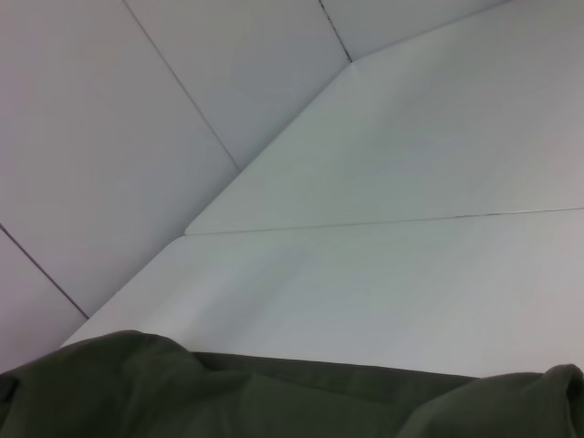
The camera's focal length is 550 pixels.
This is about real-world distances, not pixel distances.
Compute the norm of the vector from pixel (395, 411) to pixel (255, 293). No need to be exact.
Roughly 29 centimetres.
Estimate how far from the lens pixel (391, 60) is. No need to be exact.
Around 109 centimetres.
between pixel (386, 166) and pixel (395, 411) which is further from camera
It's pixel (386, 166).
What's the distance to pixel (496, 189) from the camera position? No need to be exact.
Depth: 53 centimetres.
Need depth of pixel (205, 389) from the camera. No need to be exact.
The camera is 50 centimetres from pixel (205, 389).
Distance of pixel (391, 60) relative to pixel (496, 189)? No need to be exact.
I get 63 centimetres.
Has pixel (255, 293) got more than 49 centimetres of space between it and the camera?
yes
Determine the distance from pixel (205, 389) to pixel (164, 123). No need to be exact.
Close to 61 centimetres.
